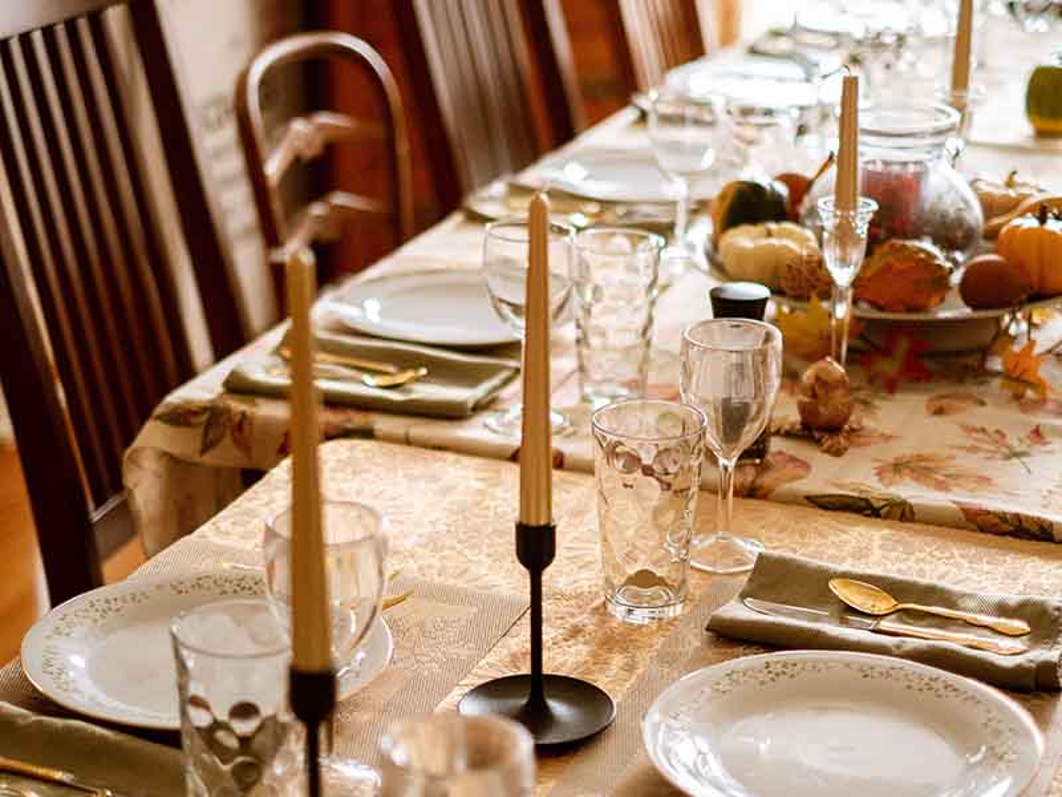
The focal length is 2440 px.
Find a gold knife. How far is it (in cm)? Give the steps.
Pixel: (883, 627)
Endpoints: (742, 601), (1026, 648)
Apparent size = √((1026 - 742)² + (648 - 601)²) = 288 px
Physical size ≈ 20.0 cm
Distance from the camera = focal length · physical size / apparent size = 2440 · 20.0 / 288 = 169.4 cm
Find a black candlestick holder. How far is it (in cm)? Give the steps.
Pixel: (538, 688)
Endpoints: (522, 524), (551, 744)
Apparent size = √((551 - 522)² + (744 - 524)²) = 222 px
Physical size ≈ 14.7 cm
Distance from the camera = focal length · physical size / apparent size = 2440 · 14.7 / 222 = 161.6 cm
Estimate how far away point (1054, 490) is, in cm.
194.8
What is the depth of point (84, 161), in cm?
240.8
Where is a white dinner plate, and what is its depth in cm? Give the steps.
Pixel: (138, 646)
Endpoints: (24, 656), (385, 627)
Apparent size = √((385 - 24)² + (656 - 627)²) = 362 px
Physical size ≈ 24.9 cm
Distance from the camera = focal length · physical size / apparent size = 2440 · 24.9 / 362 = 167.8 cm
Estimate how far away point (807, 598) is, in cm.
173.9
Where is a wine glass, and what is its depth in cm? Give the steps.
Pixel: (730, 417)
Endpoints: (722, 571), (733, 319)
Apparent size = √((733 - 722)² + (571 - 319)²) = 252 px
Physical size ≈ 18.6 cm
Distance from the camera = focal length · physical size / apparent size = 2440 · 18.6 / 252 = 180.1 cm
